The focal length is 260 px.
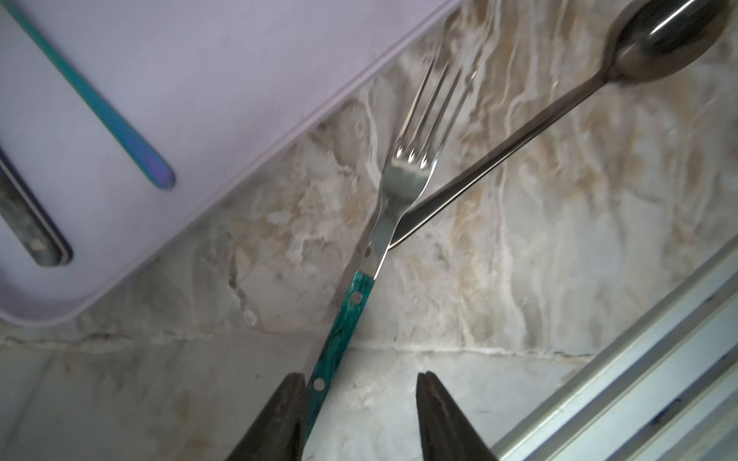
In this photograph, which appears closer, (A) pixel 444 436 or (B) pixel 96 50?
(A) pixel 444 436

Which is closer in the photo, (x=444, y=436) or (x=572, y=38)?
(x=444, y=436)

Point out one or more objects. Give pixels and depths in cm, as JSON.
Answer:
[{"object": "dark spoon", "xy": [670, 39], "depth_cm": 13.4}, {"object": "teal-handled fork", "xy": [405, 175], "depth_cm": 14.4}]

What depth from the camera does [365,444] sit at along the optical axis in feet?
0.466

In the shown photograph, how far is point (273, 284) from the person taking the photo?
141mm

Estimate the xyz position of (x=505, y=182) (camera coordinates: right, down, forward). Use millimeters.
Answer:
(80, -28, 147)

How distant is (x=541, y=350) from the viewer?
0.481 ft

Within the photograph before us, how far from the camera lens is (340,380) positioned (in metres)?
0.142

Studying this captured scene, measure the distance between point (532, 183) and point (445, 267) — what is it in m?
0.067

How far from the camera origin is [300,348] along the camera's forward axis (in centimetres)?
14.1

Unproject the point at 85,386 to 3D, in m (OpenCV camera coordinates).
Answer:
(-0.149, 0.075, 0.137)

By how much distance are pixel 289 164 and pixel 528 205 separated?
13.6cm

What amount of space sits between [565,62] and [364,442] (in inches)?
9.15

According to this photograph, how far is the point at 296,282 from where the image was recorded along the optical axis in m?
0.142

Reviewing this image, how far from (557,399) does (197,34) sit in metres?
0.275

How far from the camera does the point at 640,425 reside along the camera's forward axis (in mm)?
147

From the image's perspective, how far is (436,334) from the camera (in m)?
0.144
